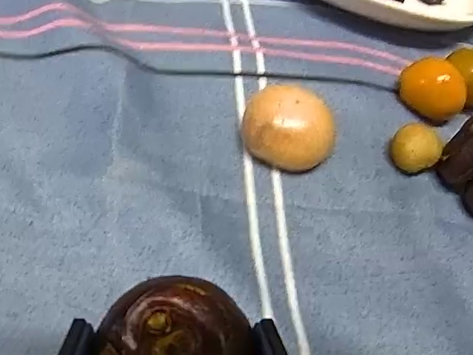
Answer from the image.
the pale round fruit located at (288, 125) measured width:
45 mm
